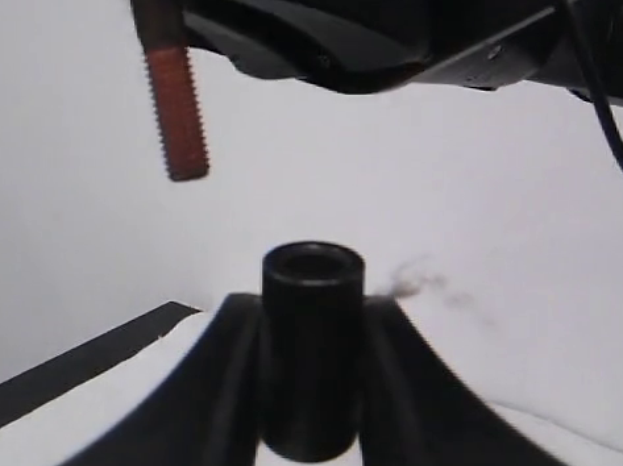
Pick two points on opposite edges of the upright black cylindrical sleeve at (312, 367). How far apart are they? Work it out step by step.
True size ~ 3.6 cm
Edge pixels: (312, 241), (312, 462)
Size in the image = 462 - 241 = 221 px
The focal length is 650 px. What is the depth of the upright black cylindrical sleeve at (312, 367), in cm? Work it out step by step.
Depth = focal length * true size / size in the image = 650 * 3.6 / 221 = 10.6 cm
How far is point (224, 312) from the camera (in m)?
0.107
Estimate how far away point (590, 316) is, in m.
0.659
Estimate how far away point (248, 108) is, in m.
0.770
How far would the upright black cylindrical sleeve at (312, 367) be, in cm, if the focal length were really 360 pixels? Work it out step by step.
Depth = focal length * true size / size in the image = 360 * 3.6 / 221 = 5.9 cm
